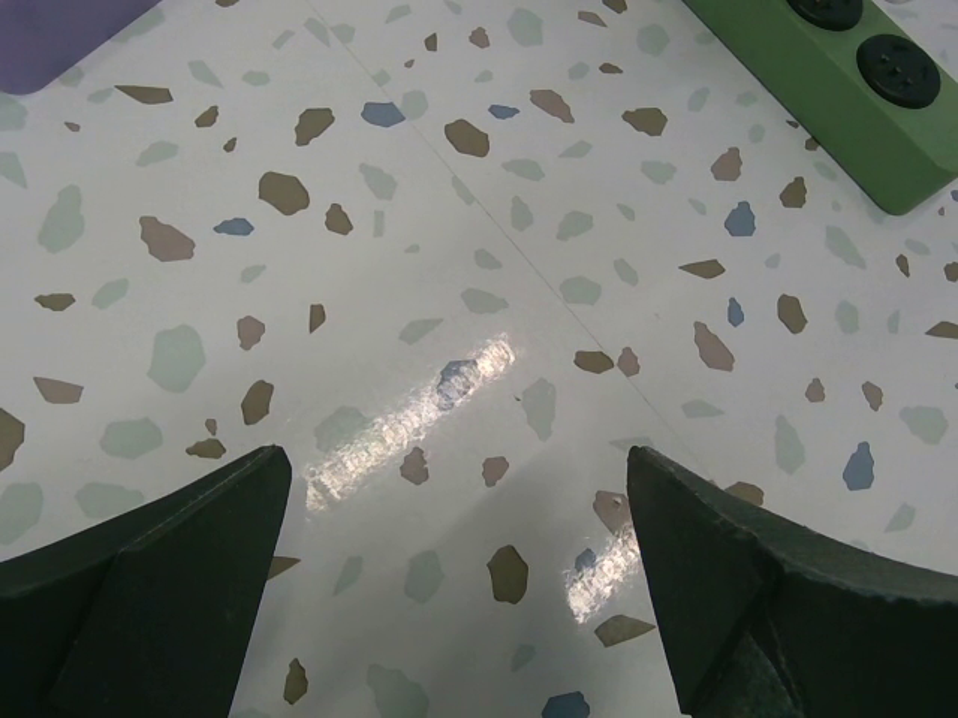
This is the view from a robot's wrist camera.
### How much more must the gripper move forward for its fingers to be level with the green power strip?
roughly 13.5 cm

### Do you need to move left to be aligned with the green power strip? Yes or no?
no

